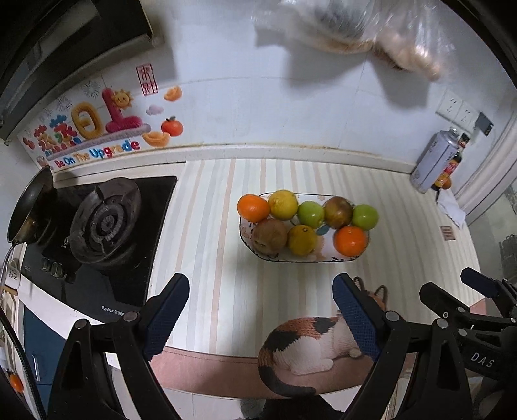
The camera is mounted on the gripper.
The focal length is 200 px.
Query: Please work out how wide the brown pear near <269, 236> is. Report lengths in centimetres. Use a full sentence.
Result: A grasp on the brown pear near <269, 236> requires a jaw opening of about 6.4 centimetres.
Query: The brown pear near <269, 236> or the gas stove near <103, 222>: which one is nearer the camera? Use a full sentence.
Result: Depth-wise, of the brown pear near <269, 236> and the gas stove near <103, 222>, the nearer is the brown pear.
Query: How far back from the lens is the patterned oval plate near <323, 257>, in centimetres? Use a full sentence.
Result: The depth of the patterned oval plate near <323, 257> is 36.2 centimetres.
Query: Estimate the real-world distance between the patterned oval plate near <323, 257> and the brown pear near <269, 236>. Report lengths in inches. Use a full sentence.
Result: From the patterned oval plate near <323, 257> to the brown pear near <269, 236> it is 4.6 inches.
